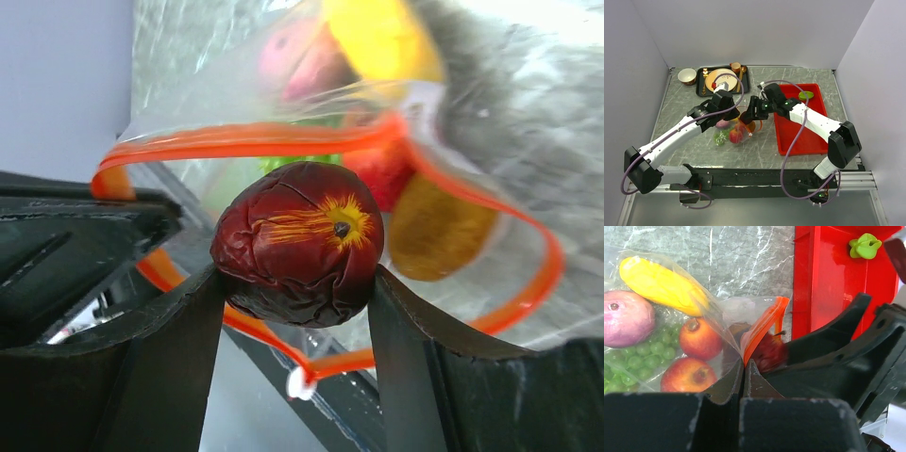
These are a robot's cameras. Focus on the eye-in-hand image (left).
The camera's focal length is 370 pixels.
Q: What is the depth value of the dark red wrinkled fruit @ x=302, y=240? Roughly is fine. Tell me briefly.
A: The depth is 12cm.
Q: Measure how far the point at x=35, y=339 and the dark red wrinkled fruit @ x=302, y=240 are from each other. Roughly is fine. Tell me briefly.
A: Looks like 10cm.
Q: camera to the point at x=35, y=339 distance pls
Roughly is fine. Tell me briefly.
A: 13cm from the camera.
